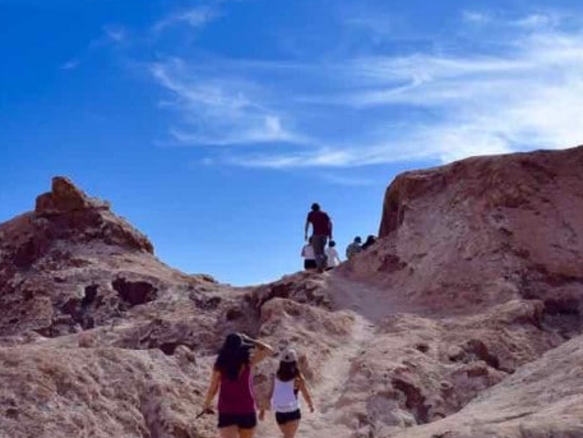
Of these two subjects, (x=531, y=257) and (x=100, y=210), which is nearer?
(x=531, y=257)

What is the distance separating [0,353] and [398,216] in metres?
12.6

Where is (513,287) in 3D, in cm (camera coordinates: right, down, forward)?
(395, 123, 1724)

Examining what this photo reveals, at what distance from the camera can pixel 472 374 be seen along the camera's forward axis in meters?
14.1

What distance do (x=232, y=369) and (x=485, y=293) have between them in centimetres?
915

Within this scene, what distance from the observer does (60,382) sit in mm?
11396

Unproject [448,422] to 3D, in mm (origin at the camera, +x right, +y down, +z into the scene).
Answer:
(1573, 2036, 9680)

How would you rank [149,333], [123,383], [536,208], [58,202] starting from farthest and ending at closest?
[58,202] > [536,208] > [149,333] > [123,383]

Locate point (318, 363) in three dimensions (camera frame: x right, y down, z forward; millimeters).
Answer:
(396, 2141, 14367)

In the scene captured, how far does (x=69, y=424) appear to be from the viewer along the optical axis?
1085cm

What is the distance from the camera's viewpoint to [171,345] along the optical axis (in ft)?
51.3

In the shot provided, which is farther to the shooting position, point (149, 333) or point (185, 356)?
point (149, 333)

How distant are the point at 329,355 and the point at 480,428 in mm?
6299

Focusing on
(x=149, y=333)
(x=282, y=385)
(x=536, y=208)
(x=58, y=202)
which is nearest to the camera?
(x=282, y=385)

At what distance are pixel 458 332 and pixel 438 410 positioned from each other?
2.66m

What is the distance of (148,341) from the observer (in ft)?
52.7

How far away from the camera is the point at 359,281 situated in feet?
66.3

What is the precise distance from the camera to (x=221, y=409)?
9.15m

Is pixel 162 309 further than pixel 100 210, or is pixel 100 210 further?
pixel 100 210

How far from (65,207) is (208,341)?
926 centimetres

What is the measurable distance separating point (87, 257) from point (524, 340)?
10.8 m

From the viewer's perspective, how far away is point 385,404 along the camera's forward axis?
12.8 metres

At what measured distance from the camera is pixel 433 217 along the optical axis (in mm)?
21075
